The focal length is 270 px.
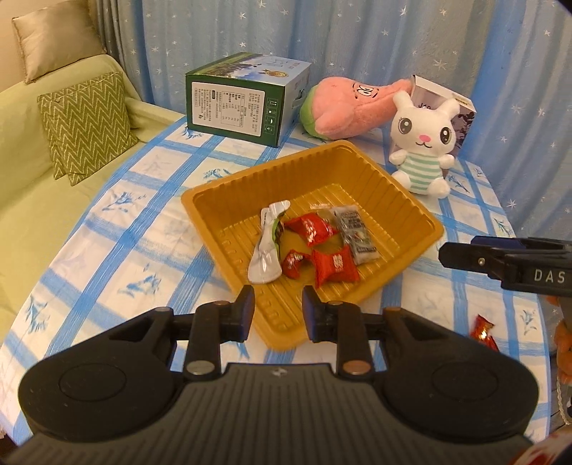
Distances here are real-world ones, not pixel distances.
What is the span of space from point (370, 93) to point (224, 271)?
46.0 cm

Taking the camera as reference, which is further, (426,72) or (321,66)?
(321,66)

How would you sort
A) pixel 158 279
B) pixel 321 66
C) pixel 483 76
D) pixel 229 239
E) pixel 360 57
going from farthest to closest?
pixel 321 66 → pixel 360 57 → pixel 483 76 → pixel 229 239 → pixel 158 279

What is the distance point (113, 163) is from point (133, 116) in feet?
0.837

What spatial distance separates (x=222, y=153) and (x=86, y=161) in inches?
31.37

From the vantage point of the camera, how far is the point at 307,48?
2.233 feet

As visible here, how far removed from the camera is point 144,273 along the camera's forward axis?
29.8 cm

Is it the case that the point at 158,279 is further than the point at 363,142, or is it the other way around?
the point at 363,142

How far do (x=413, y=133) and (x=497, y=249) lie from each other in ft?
1.075

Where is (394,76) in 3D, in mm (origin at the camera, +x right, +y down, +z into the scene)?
(329, -426, 620)

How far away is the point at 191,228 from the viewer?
1.156 feet

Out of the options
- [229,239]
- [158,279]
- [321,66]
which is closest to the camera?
[158,279]

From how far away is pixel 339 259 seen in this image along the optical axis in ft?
1.003

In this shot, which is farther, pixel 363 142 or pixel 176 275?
pixel 363 142

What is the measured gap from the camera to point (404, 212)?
0.347m

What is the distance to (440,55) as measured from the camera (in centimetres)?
45.2

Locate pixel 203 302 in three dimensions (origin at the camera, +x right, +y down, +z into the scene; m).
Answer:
(-0.085, 0.086, 0.286)

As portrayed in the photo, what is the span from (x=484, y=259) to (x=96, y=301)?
38.5 cm

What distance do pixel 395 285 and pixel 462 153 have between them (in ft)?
1.848

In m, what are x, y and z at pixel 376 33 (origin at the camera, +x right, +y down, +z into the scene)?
(0.268, -0.532, 0.557)

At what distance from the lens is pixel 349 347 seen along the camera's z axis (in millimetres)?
69

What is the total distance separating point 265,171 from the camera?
345 mm

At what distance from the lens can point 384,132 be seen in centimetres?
62.8
